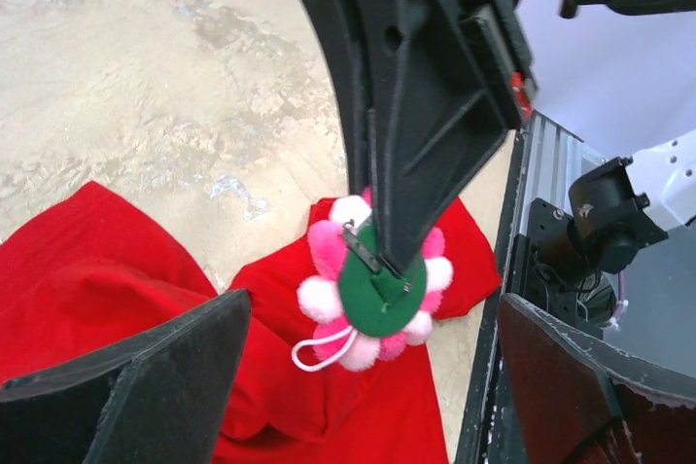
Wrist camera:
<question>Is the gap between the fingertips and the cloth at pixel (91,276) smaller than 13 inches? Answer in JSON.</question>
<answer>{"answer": true}</answer>
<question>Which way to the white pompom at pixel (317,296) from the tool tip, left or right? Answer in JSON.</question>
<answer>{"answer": "left"}</answer>
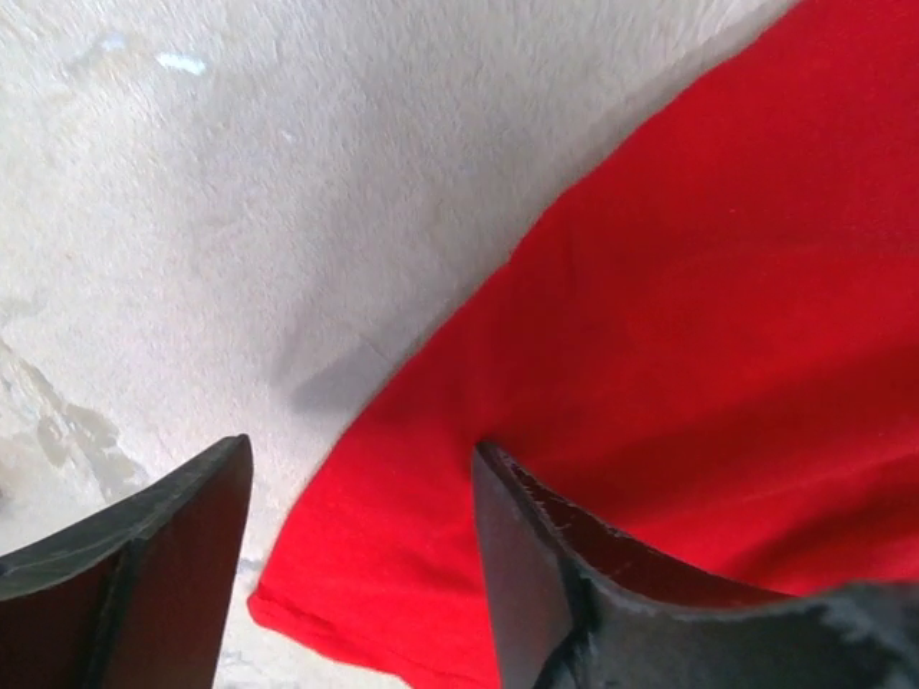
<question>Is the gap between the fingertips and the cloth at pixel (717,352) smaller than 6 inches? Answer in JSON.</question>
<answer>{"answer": true}</answer>
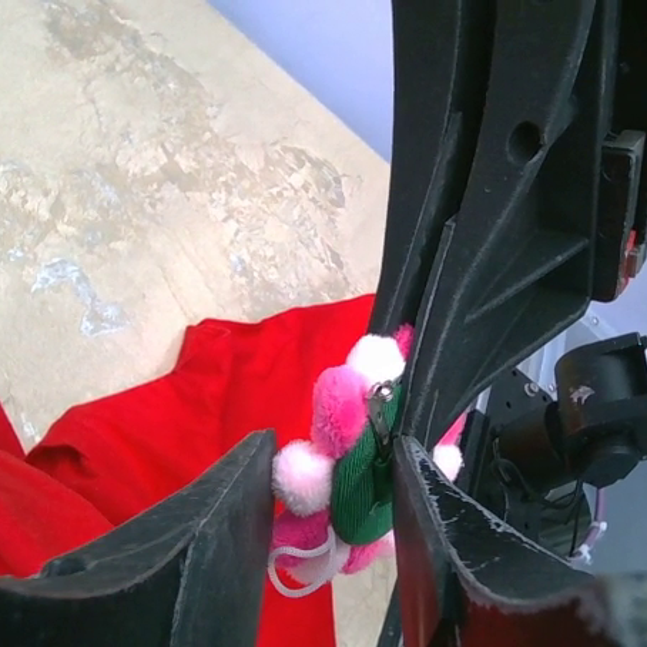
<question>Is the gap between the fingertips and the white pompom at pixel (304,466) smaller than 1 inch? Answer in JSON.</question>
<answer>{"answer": true}</answer>
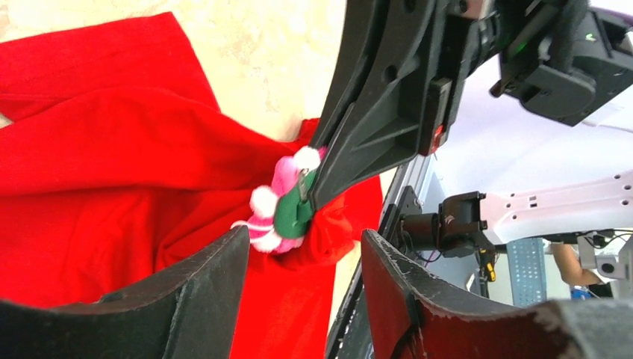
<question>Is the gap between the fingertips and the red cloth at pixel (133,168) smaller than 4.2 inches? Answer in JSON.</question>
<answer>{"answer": false}</answer>
